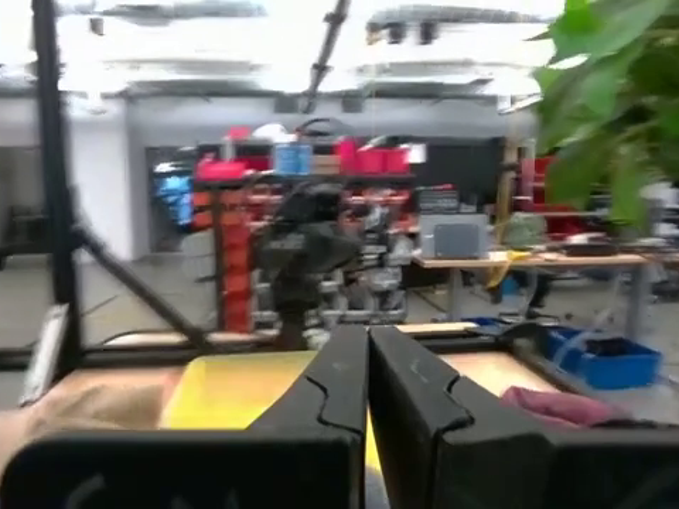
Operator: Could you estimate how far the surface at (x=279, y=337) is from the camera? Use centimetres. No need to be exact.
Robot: around 75 centimetres
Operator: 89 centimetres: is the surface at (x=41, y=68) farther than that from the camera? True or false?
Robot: false
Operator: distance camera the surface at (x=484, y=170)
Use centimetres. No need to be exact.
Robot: around 429 centimetres
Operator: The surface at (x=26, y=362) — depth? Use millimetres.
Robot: around 700 millimetres
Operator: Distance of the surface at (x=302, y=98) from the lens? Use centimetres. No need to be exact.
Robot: around 470 centimetres
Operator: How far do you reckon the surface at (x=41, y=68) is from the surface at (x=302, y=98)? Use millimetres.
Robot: around 4273 millimetres
